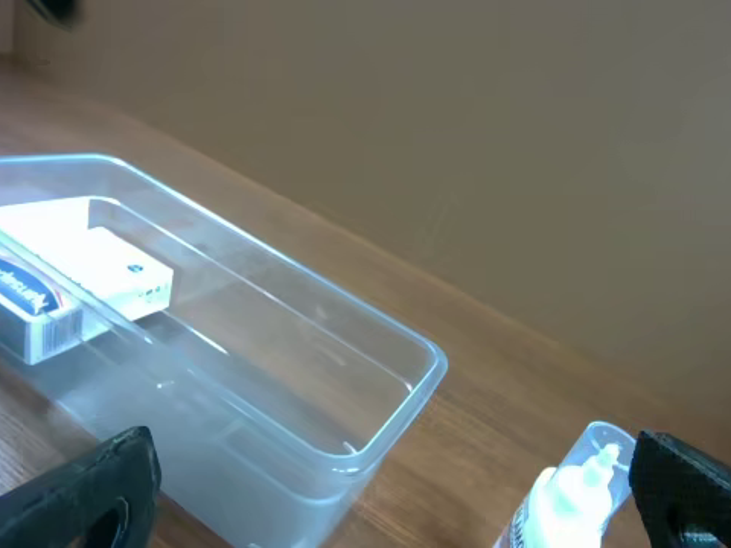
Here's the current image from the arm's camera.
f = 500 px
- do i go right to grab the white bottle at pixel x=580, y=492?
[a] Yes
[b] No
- [a]
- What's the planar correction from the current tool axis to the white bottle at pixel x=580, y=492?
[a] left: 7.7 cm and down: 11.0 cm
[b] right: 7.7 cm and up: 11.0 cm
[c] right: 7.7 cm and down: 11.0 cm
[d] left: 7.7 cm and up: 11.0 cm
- [c]
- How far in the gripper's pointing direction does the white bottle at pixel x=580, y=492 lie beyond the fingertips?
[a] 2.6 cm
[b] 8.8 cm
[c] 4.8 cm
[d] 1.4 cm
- [b]
